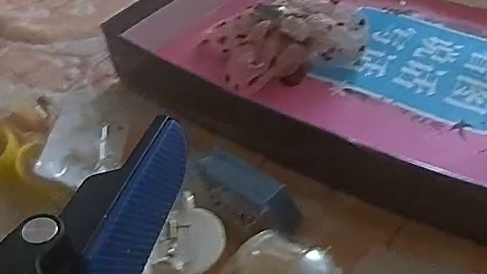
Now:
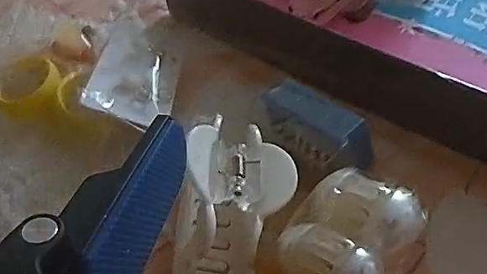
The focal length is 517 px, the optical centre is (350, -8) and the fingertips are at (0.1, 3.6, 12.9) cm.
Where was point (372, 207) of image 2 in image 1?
[288, 266]
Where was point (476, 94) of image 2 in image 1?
[388, 159]
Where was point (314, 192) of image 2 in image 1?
[237, 253]
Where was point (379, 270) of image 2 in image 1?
out of view
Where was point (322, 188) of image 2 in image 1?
[244, 250]
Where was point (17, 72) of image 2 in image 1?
out of view
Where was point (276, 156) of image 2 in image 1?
[206, 221]
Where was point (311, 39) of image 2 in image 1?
[243, 108]
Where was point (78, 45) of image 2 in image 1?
[34, 116]
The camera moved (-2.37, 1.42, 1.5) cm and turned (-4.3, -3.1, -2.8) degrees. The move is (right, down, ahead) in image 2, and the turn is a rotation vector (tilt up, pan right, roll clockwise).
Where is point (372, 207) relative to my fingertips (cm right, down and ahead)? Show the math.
In image 1: (288, 266)
Lens distortion: too large to triangulate
Depth by eye ≈ 15.0 cm
Right of the camera ≈ 0.7 cm
Down from the camera ≈ 6.6 cm
Offset = (right, down, depth) - fingertips = (0.7, 6.6, 15.0) - (0.1, 3.6, 12.9) = (0.6, 3.0, 2.1) cm
If I closed now, would that point be between the fingertips? no
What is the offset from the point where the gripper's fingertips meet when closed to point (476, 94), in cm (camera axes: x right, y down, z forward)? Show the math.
In image 1: (388, 159)
Lens distortion: small
Corrected for the turn = (388, 159) rotated by (4.3, 3.1, 2.8) degrees = (408, 120)
Disparity in x = 408 - 476 = -68 px
Pixels from centre = 408 - 350 = 58 px
Depth = (focal length × move right - pixels from centre × move ahead) / disparity = (517 × (-2.37) - 58 × 1.5) / (-68) = (-1225.29 - 87) / (-68) = -1312.29 / (-68) = 19.3 cm
Right of the camera ≈ 4.9 cm
Down from the camera ≈ 4.0 cm
Offset = (right, down, depth) - fingertips = (4.9, 4.0, 19.3) - (0.1, 3.6, 12.9) = (4.8, 0.4, 6.4) cm
If I closed now, would that point be between the fingertips? no
